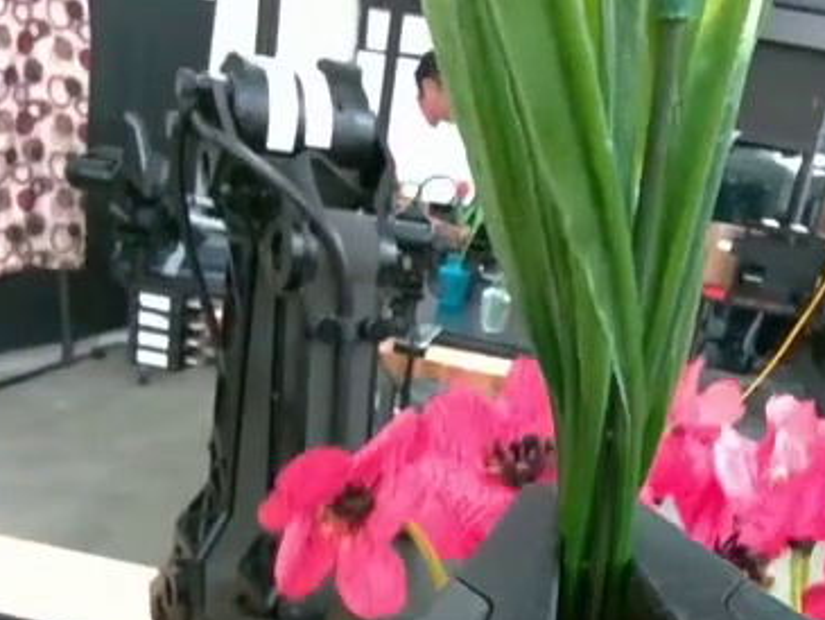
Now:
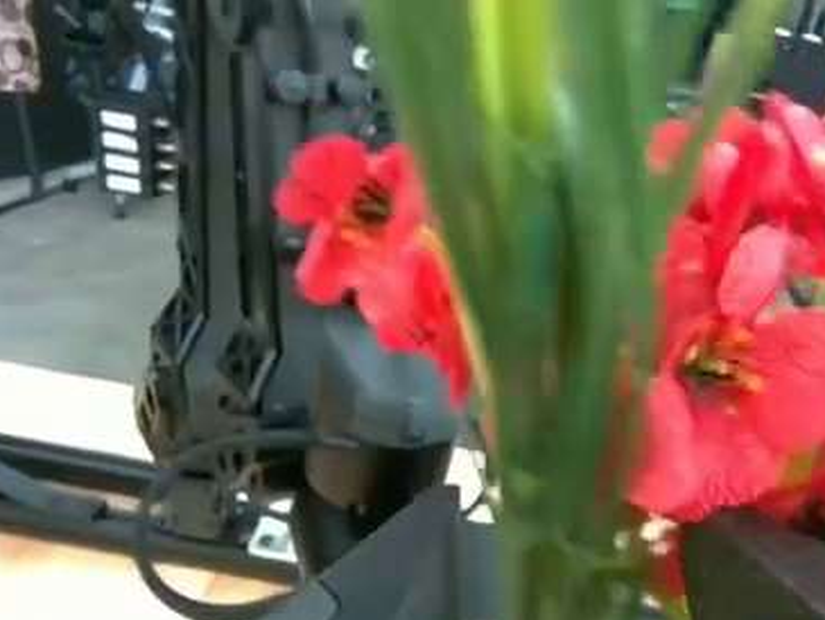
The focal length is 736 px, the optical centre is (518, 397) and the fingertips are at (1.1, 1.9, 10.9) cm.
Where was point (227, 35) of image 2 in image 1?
[275, 283]
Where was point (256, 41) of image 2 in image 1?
[300, 292]
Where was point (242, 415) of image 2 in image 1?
[259, 617]
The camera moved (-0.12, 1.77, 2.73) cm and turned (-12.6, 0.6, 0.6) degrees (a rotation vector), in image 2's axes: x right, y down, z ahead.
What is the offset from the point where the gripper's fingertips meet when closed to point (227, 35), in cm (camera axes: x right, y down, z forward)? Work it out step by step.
In image 1: (275, 283)
Lens distortion: small
Without the rotation = (275, 283) rotated by (12.6, -0.6, -0.6) degrees = (249, 111)
Parallax in y = 111 - 35 = 76 px
Pixels from centre = 111 - 397 = -286 px
Depth = (focal length · move down - pixels from centre · move ahead) / parallax = (736 · 1.77 - (-286) · 2.73) / 76 = (1302.72 - (-780.78)) / 76 = 2083.5 / 76 = 27.4 cm
Right of the camera ≈ -11.0 cm
Down from the camera ≈ -13.6 cm
Offset = (right, down, depth) - fingertips = (-11.0, -13.6, 27.4) - (1.1, 1.9, 10.9) = (-12.1, -15.5, 16.5) cm
Would the fingertips close on that exact spot? no
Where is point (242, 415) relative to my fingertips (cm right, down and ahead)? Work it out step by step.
In image 1: (259, 617)
Lens distortion: small
Without the rotation = (259, 617) rotated by (12.6, -0.6, -0.6) degrees = (262, 452)
Parallax in y = 452 - 415 = 37 px
Pixels from centre = 452 - 397 = 55 px
Depth = (focal length · move down - pixels from centre · move ahead) / parallax = (736 · 1.77 - 55 · 2.73) / 37 = (1302.72 - 150.15) / 37 = 1152.57 / 37 = 31.2 cm
Right of the camera = (x - centre x) · depth / focal length = (242 - 518) · 31.2 / 736 = -11.7 cm
Down from the camera = (y - centre y) · depth / focal length = (415 - 397) · 31.2 / 736 = 0.8 cm
Offset = (right, down, depth) - fingertips = (-11.7, 0.8, 31.2) - (1.1, 1.9, 10.9) = (-12.8, -1.1, 20.3) cm
Would the fingertips close on that exact spot? no
